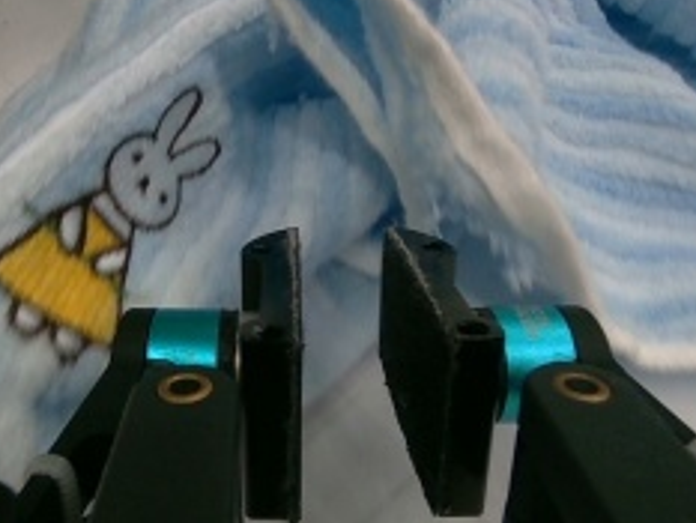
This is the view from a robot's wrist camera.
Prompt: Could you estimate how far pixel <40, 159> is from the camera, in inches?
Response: 5 inches

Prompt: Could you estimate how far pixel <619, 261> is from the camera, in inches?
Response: 6 inches

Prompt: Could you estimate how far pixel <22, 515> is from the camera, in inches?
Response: 2 inches

